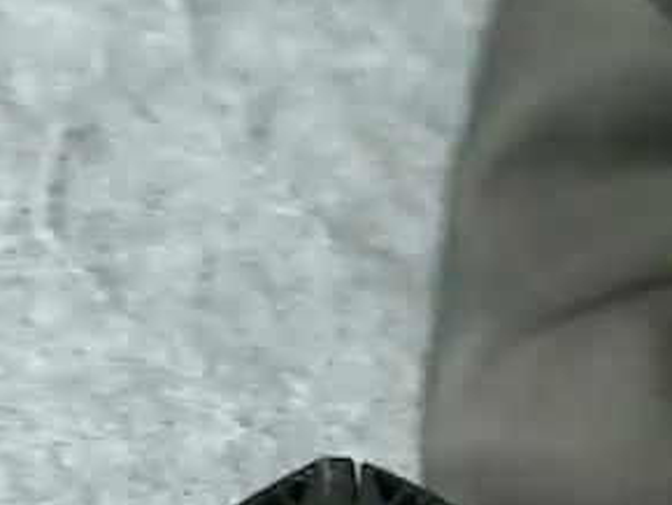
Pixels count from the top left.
**Question:** Is the surface at (366, 287) nearer than 10 inches to the camera or not?
**Answer:** yes

**Question:** Is the surface at (445, 454) nearer than 3.2 inches to the camera or not?
**Answer:** no

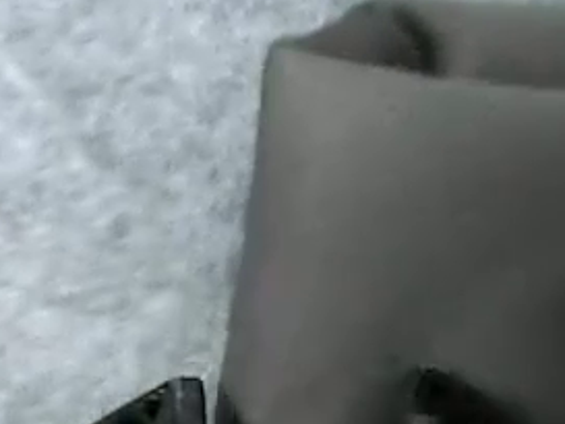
**Question:** Is the surface at (344, 183) nearer than 11 inches to the camera or not?
**Answer:** yes

**Question:** Is the surface at (263, 1) nearer than 3 inches to the camera or not?
**Answer:** no

